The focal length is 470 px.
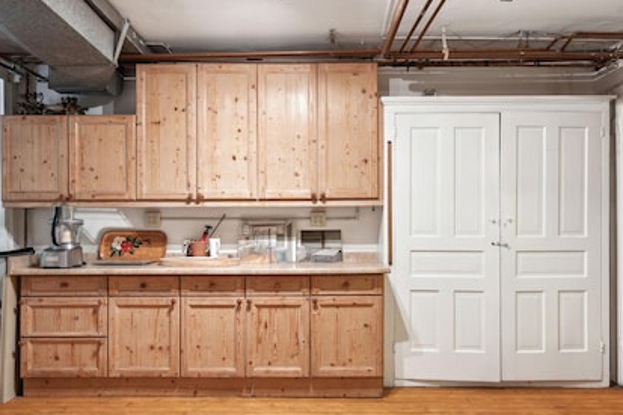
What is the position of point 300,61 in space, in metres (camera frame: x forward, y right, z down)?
(3.92, -0.09, -1.21)

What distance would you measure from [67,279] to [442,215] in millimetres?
2827

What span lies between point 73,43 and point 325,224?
2231 mm

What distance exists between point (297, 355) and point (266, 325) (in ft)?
1.04

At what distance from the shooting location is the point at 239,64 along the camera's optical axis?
3697mm

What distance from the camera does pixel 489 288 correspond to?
3523 millimetres

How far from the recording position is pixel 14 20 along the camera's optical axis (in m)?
2.67

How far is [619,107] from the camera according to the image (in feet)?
12.1

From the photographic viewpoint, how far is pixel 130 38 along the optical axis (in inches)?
136

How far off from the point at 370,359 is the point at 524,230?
59.5 inches

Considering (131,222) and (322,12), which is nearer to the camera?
(322,12)

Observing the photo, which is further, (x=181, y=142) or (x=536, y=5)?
(x=181, y=142)

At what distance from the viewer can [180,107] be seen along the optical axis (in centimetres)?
368

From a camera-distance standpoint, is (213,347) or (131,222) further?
(131,222)

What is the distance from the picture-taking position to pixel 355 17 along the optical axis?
3.31m

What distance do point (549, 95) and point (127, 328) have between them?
12.1ft

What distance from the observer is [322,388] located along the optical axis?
3.42 metres

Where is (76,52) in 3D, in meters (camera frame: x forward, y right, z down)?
(3.14, -1.55, -1.02)

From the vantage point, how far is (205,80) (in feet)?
12.1

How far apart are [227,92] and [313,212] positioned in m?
1.19

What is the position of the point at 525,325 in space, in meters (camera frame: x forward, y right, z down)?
(3.53, 1.63, 0.89)
